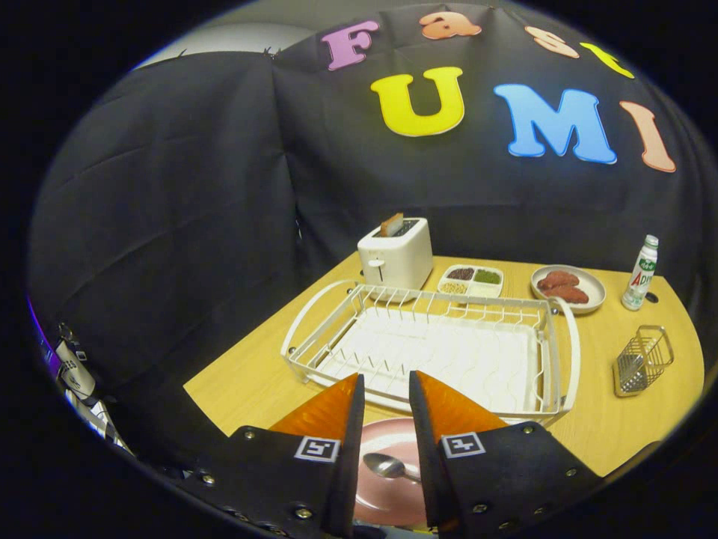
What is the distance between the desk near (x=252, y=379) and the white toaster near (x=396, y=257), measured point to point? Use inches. 15.9
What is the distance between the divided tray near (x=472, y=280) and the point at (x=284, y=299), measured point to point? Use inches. 30.1
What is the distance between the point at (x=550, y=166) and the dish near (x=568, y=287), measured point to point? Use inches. 15.9
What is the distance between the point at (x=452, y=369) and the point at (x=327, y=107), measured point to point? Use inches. 39.0
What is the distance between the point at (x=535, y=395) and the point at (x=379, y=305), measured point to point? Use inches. 15.4
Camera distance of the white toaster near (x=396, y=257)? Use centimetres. 50.3
